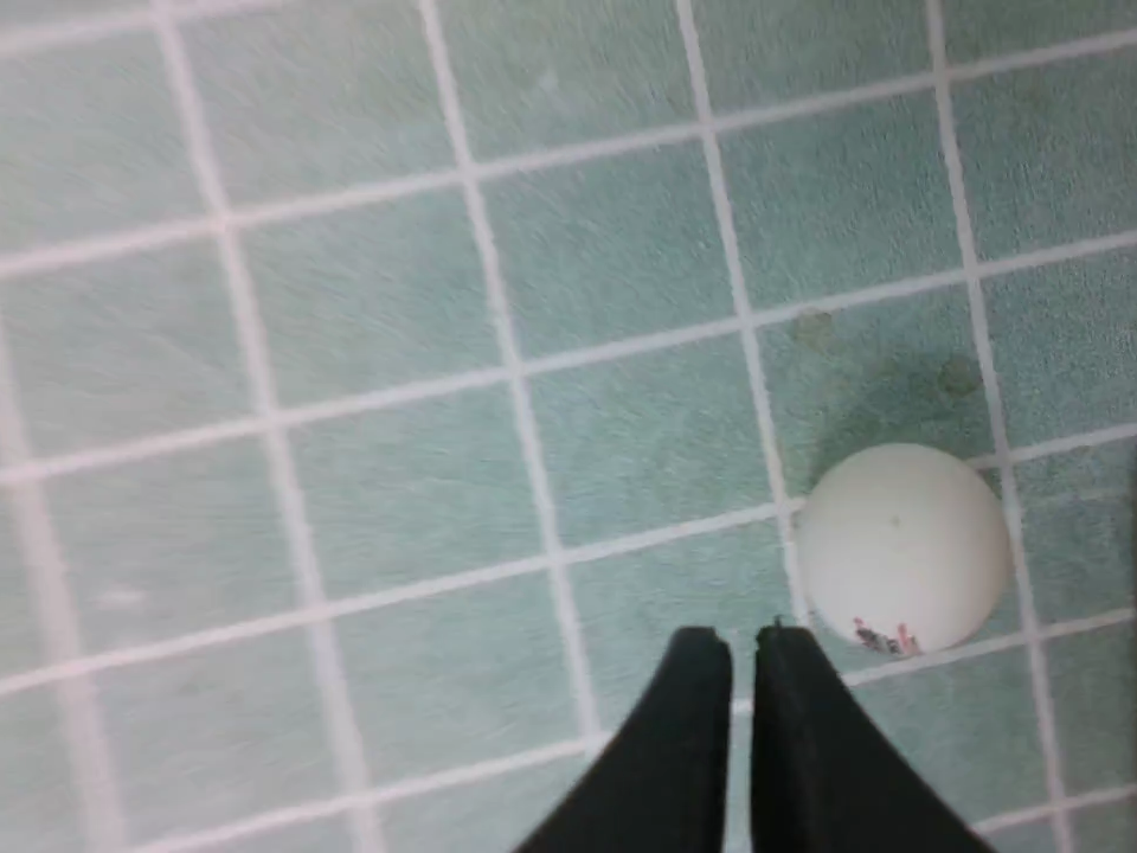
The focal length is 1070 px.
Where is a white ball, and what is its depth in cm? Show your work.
Position in the image: (904, 549)
Edges: (885, 446), (922, 652)
Size in the image = sqrt((922 - 885)^2 + (652 - 446)^2) = 209 px
True size: about 3.8 cm
Depth = focal length * true size / size in the image = 1070 * 3.8 / 209 = 19.5 cm
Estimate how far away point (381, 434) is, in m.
0.21
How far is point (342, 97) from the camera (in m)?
0.20
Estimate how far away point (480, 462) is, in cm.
20.9
